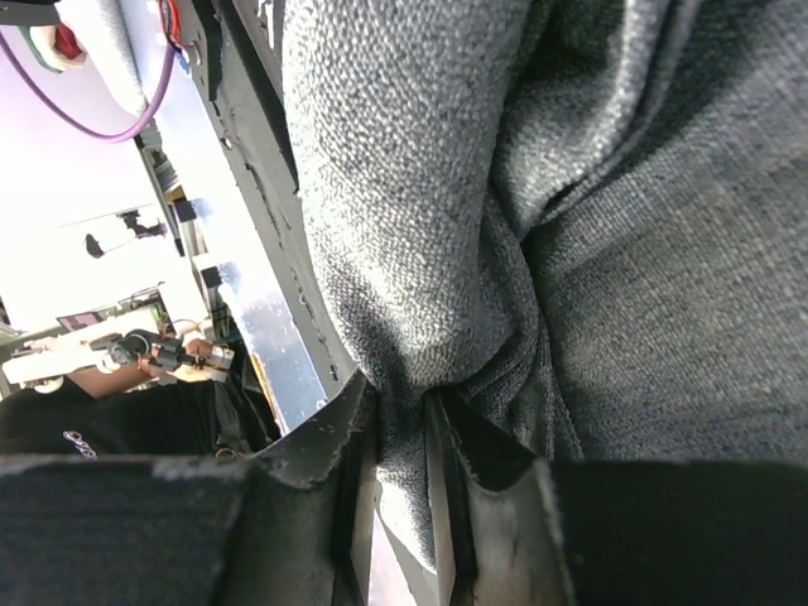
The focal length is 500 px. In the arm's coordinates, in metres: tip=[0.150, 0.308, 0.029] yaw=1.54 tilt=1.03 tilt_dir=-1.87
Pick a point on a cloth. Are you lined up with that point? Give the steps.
Cloth: at (553, 192)
Spot straight below the gripper: (462, 346)
Error right in the picture ≈ 0.032 m
Error up in the picture ≈ 0.066 m
Picture right, in the arm's axes = (cos(yaw), sin(yaw)) = (cos(1.54), sin(1.54)) = (0.031, 1.000)
Picture up, in the arm's axes = (-sin(yaw), cos(yaw)) = (-1.000, 0.031)
Move = error right · picture right + error up · picture up = 0.032 · (0.031, 1.000) + 0.066 · (-1.000, 0.031) = (-0.065, 0.034) m
Goal = tip + move = (0.150, 0.308) + (-0.065, 0.034) = (0.085, 0.342) m
Length of the move = √((-0.065)² + 0.034²) = 0.073 m
Lined up (within 0.02 m)? 0.073 ≥ 0.02, so no
